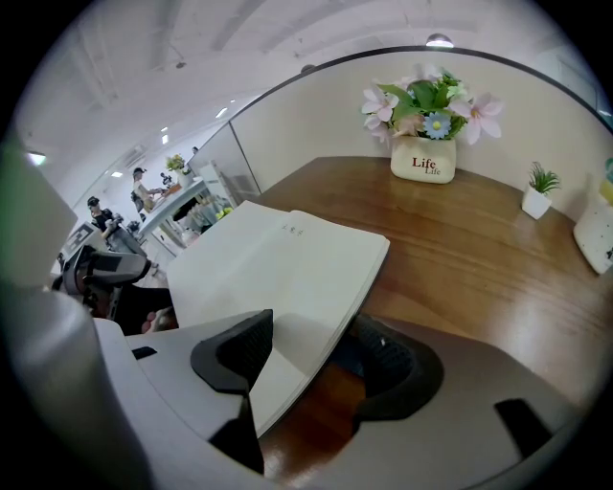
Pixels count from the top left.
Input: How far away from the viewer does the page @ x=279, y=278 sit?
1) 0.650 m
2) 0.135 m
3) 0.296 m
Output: 2)
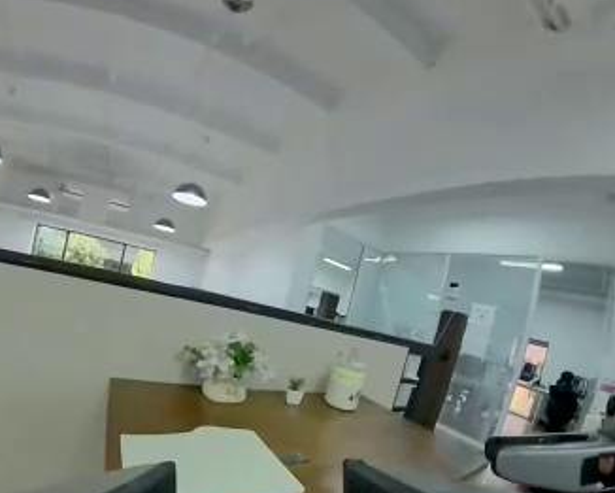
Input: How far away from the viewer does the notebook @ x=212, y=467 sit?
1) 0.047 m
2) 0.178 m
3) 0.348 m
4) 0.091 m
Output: 3)
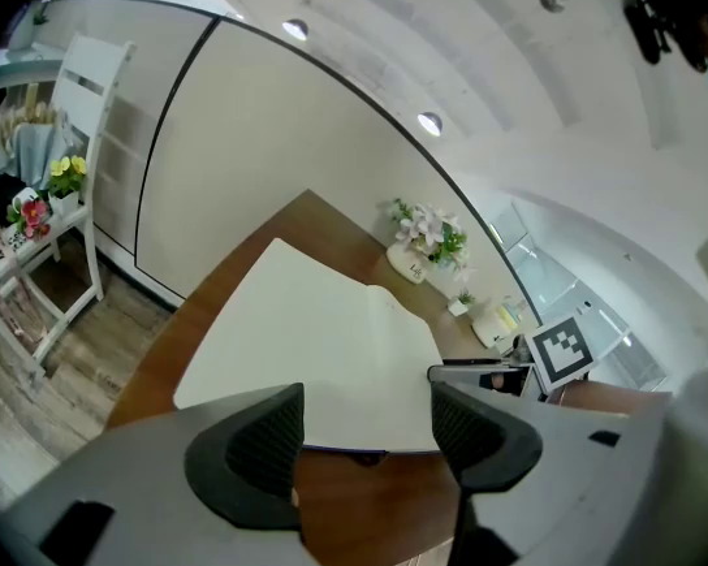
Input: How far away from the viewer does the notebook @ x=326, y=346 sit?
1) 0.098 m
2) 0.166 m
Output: 2)
